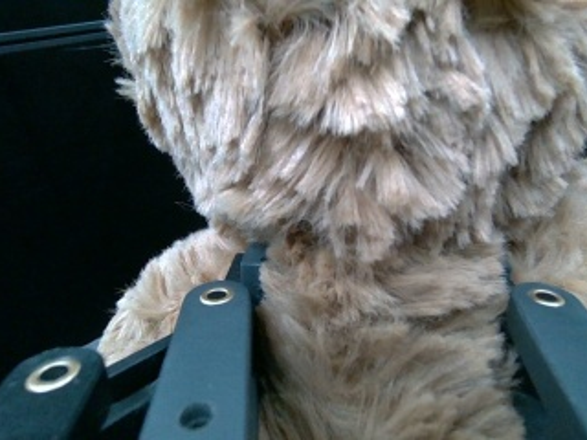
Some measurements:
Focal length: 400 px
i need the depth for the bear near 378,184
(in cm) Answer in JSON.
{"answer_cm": 7.3}
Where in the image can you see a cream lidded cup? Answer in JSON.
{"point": null}
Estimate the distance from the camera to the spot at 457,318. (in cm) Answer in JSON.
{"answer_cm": 7.7}
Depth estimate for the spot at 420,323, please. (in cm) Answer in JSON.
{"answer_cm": 7.7}
